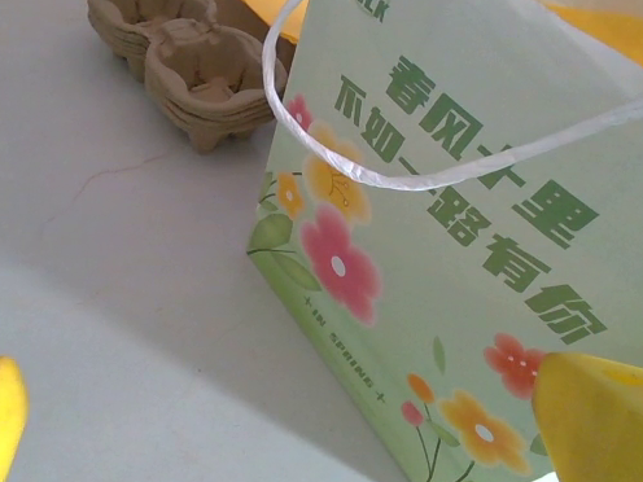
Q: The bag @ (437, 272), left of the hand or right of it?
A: Right
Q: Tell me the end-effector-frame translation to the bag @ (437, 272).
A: Right by 0.068 m, down by 0.050 m, forward by 0.108 m
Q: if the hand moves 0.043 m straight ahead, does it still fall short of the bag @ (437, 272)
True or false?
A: True
